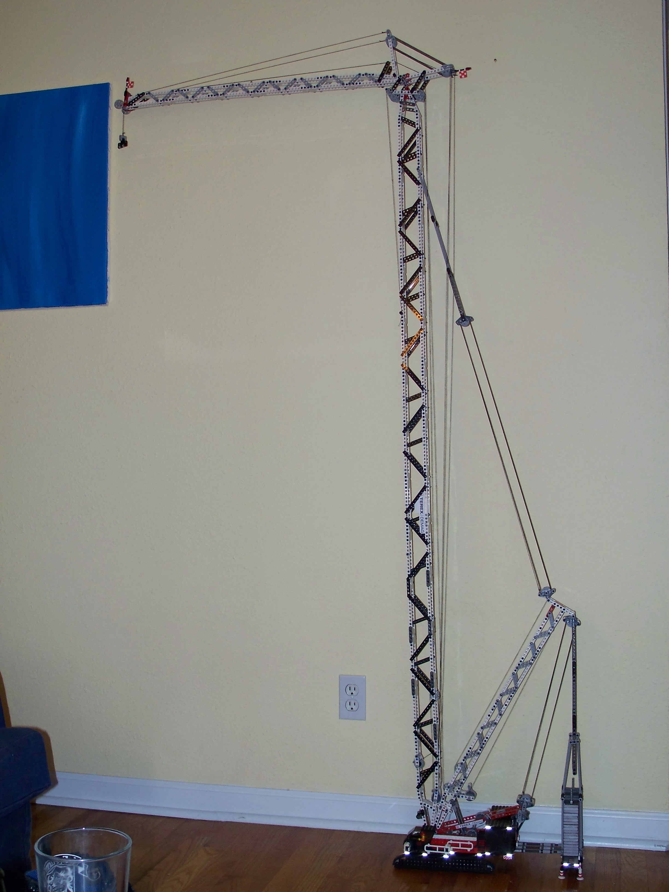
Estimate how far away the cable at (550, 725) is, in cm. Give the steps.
Edges: (571, 642), (532, 794)
Real size: about 34.8 cm
Size in pixels = sqrt((571 - 532)^2 + (794 - 642)^2) = 157 px
Focal length: about 1110 px
Distance = focal length * real size / size in pixels = 1110 * 34.8 / 157 = 246.0 cm
